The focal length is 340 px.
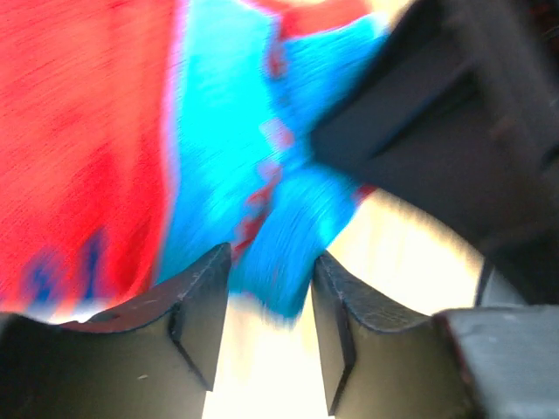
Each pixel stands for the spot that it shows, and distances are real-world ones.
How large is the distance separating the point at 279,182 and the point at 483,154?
0.266 feet

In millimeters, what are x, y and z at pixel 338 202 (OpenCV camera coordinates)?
(24, -5, 143)

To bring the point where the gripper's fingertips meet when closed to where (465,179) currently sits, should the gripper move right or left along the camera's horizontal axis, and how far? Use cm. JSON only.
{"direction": "right", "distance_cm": 5.6}

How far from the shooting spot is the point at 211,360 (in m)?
0.121

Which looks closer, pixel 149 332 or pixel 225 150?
pixel 149 332

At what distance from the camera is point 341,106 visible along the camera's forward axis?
0.129 m

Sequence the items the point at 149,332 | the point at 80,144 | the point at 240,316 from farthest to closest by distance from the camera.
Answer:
the point at 240,316, the point at 80,144, the point at 149,332

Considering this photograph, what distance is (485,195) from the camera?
8.8cm

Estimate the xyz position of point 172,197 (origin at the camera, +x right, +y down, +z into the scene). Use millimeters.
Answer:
(-43, -7, 134)

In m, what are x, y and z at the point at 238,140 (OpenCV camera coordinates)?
(-0.018, -0.031, 0.141)

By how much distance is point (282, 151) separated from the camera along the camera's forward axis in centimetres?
14.7

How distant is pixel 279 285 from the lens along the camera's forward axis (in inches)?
5.79

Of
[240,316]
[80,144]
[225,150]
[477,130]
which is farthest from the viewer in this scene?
[240,316]

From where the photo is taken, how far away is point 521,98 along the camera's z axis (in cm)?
7.1

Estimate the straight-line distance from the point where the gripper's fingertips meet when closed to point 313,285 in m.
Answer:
0.026

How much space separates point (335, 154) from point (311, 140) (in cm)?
1.7

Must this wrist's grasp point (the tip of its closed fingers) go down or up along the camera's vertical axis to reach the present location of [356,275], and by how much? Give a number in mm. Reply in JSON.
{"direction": "down", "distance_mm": 22}

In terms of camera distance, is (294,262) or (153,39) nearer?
(153,39)

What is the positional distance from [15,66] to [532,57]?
0.457ft

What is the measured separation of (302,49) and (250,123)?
0.036 meters

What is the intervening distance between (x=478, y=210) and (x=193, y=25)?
11.4cm

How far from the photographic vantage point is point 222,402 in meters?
0.181

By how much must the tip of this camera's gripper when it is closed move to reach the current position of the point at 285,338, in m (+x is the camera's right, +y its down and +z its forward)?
(0.008, 0.054, 0.044)

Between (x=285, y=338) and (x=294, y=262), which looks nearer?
(x=294, y=262)

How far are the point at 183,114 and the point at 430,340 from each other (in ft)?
0.386

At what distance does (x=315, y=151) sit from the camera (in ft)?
0.471

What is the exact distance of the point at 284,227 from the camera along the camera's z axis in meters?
0.145
